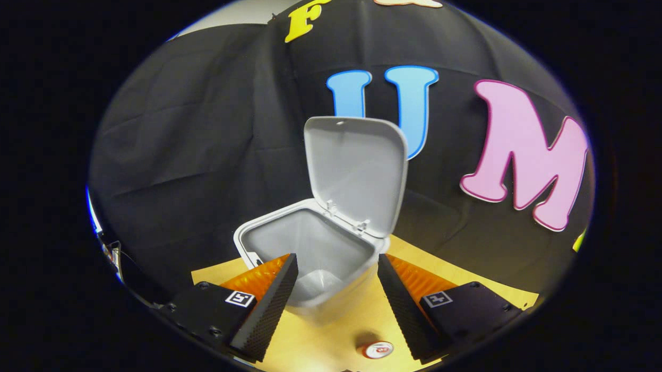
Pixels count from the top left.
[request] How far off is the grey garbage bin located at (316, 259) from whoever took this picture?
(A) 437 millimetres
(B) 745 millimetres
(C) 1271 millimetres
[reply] A
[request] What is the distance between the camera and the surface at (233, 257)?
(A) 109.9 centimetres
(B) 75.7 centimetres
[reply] B
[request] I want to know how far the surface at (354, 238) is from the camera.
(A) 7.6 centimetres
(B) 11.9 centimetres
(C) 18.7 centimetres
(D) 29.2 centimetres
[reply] D
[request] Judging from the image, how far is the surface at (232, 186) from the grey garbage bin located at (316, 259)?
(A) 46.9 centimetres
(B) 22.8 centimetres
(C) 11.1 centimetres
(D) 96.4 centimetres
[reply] A
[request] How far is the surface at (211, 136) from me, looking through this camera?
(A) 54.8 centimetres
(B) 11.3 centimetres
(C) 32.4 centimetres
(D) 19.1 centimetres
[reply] A
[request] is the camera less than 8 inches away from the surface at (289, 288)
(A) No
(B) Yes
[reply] B
